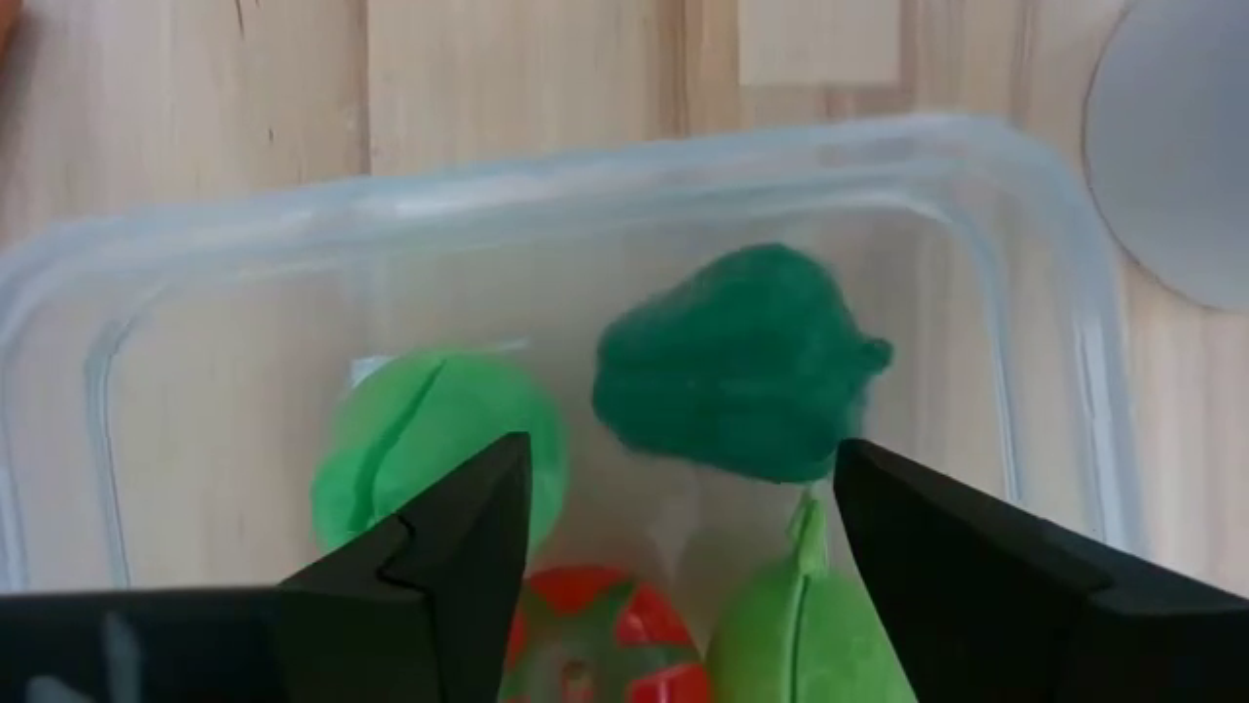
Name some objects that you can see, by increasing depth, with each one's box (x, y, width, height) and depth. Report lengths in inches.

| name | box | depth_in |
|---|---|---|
| red and green toy | [500, 566, 210, 137] | 4.4 |
| green toy ball | [312, 352, 256, 203] | 4.6 |
| green toy ball | [593, 244, 299, 238] | 4.7 |
| light green toy pear | [706, 494, 209, 209] | 4.8 |
| gray round plate | [1085, 0, 164, 310] | 5.5 |
| clear plastic container | [0, 115, 1144, 506] | 6.1 |

